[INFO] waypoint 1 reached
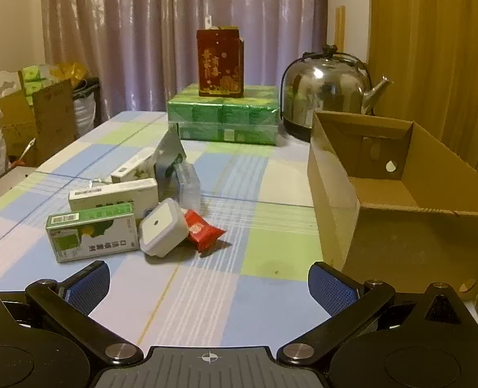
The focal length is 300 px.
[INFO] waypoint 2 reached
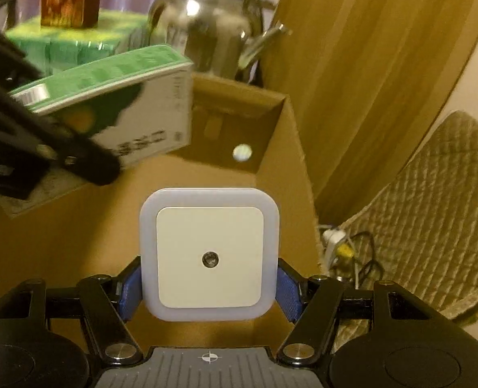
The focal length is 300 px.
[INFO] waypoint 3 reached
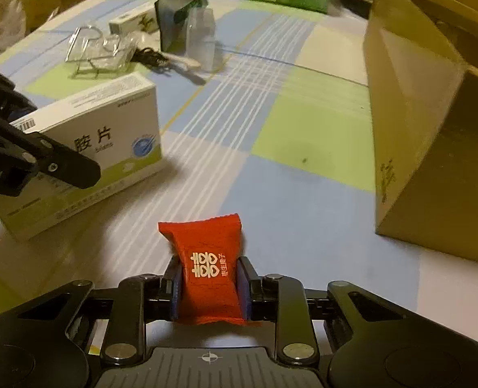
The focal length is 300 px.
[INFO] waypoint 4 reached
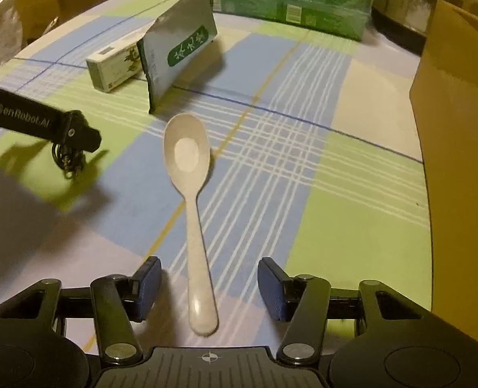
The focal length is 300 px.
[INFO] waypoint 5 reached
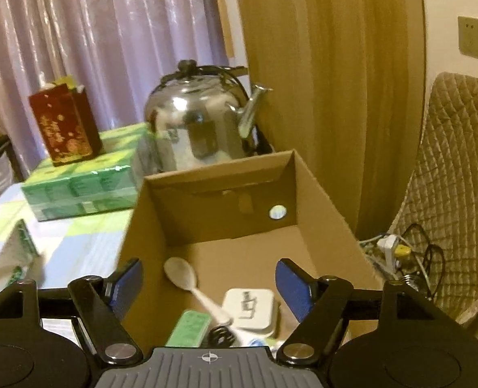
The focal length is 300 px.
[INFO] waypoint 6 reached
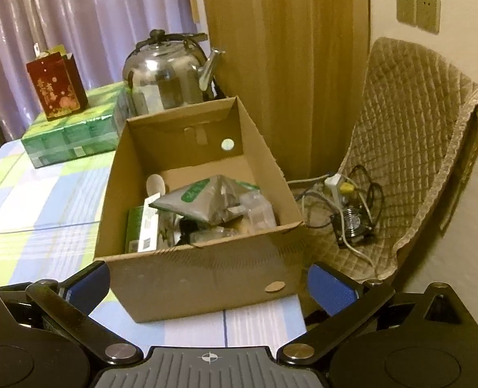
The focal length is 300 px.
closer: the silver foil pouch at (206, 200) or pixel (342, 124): The silver foil pouch at (206, 200)
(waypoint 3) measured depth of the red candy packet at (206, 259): 13.8 centimetres
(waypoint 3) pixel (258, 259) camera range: 18.2 centimetres
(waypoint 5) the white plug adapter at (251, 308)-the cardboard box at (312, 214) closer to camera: The white plug adapter
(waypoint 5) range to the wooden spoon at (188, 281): 39.2 centimetres
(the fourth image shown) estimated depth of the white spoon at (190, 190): 20.3 centimetres
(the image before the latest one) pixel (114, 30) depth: 128.5 centimetres
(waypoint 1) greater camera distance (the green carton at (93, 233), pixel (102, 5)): Pixel (102, 5)
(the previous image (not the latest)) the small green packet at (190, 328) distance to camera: 27.2 centimetres
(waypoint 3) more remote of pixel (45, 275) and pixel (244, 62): Pixel (244, 62)
